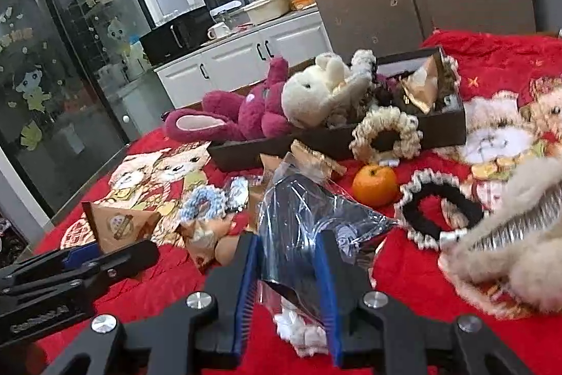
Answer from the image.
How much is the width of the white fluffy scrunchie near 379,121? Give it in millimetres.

It measures about 64 millimetres.

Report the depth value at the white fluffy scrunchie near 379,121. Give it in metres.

Around 0.286 metres.

